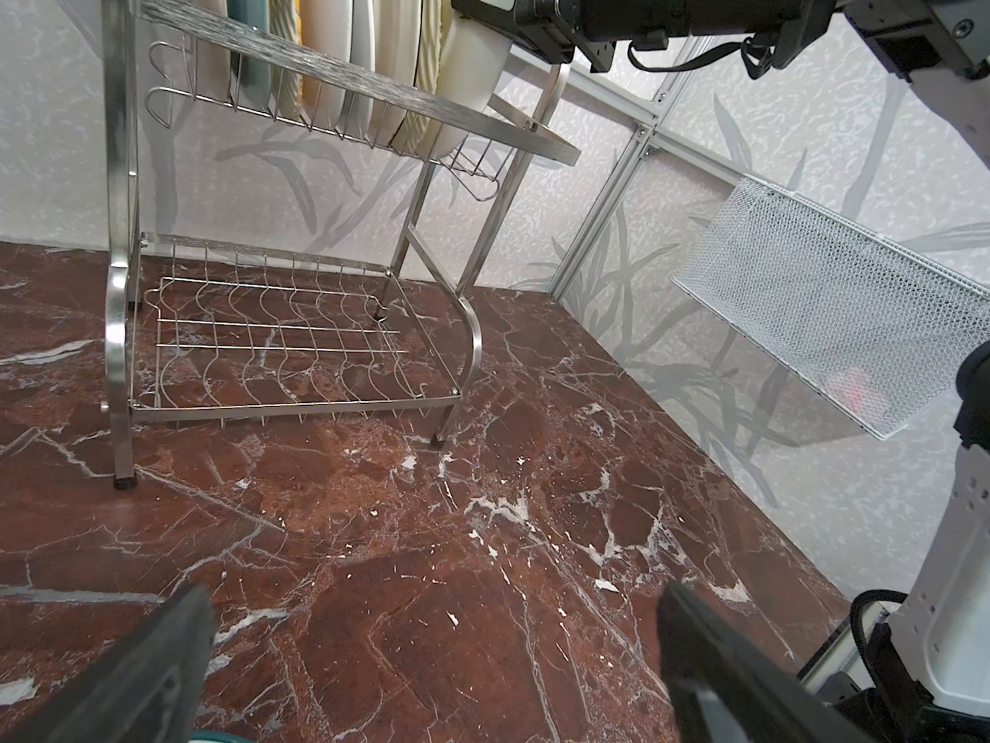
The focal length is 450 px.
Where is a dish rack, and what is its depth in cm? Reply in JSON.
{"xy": [259, 331], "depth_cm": 56.9}
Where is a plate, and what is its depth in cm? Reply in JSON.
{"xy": [321, 5], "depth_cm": 24.9}
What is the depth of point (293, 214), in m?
0.70
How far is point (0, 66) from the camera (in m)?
0.46
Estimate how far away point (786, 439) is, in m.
0.72
